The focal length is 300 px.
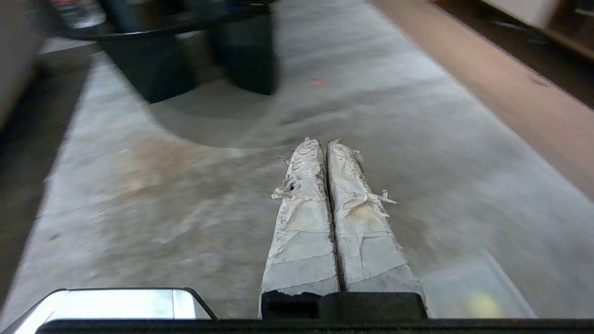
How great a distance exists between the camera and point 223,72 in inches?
51.68

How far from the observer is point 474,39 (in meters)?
1.33

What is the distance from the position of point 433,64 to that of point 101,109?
1380mm

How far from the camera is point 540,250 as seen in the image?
692 mm

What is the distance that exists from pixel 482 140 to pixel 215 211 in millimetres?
850

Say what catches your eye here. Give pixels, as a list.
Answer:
- clear box (468, 289)

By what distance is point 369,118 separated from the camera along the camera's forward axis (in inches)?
40.91

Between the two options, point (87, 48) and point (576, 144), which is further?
point (87, 48)

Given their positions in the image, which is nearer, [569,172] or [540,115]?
[569,172]

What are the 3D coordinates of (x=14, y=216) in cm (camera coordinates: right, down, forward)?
(-86.3, 15.1, 89.7)

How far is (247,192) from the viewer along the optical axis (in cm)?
87.8

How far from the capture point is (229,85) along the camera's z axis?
1246 mm

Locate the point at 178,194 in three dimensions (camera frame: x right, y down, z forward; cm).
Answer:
(-35.9, 8.3, 89.5)

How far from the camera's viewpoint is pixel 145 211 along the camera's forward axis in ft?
2.84

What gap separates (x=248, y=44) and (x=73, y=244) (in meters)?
0.80

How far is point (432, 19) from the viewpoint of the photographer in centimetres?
147.9

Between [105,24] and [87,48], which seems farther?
[87,48]

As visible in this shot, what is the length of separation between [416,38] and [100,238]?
147.0 cm
